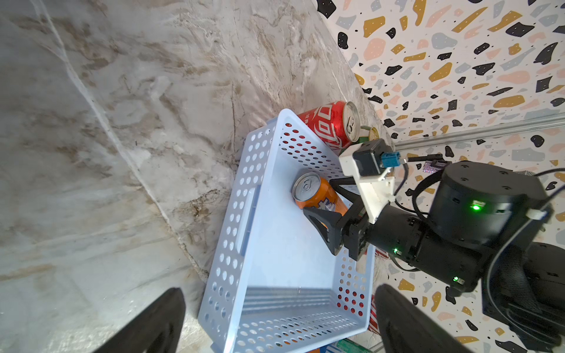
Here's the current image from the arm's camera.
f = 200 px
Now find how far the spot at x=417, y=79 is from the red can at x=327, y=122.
The distance is about 499 mm.
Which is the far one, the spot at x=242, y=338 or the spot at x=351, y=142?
The spot at x=351, y=142, by depth.
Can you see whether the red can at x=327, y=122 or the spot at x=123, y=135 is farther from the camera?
The more distant is the red can at x=327, y=122.
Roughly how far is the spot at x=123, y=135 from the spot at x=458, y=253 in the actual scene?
It's about 335 mm.
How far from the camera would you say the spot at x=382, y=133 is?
733 mm.
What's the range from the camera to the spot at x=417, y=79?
I'd say 575 mm.
